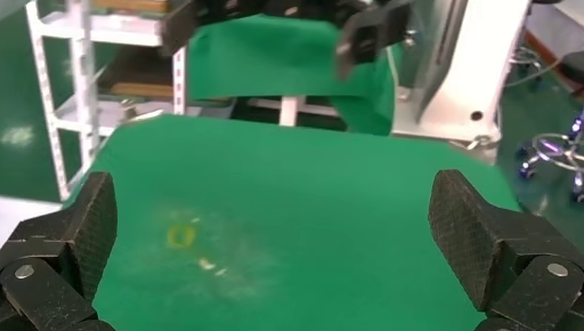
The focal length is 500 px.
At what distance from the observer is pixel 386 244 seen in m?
0.58

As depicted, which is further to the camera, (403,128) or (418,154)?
(403,128)

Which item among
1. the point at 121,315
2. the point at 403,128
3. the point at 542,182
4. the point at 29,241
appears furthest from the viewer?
the point at 542,182

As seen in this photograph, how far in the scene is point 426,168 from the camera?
72.2 centimetres

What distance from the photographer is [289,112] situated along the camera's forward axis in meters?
1.40

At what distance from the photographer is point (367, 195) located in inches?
25.59

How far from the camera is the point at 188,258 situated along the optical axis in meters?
0.52

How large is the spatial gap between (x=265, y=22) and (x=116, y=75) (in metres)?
0.62

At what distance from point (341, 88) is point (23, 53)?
6.665 feet

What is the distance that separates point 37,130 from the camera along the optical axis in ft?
6.46

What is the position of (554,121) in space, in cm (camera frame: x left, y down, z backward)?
(-128.3, -21.9, -258.1)

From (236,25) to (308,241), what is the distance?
2.459 feet

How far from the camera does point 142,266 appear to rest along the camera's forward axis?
1.646 feet

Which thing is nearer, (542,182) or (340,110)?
(340,110)

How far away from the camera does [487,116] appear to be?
69.63 inches

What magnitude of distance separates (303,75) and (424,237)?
751mm

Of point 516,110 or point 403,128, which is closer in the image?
point 403,128

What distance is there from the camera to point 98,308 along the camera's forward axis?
17.75 inches

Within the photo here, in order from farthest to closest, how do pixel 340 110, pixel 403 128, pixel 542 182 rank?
pixel 542 182, pixel 403 128, pixel 340 110

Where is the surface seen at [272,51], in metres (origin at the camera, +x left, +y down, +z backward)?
(0.052, -0.280, -1.220)

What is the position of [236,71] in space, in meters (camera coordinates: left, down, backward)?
(0.140, -0.236, -1.230)

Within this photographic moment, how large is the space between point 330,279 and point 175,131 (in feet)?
1.08

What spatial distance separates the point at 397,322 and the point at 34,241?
0.43 m
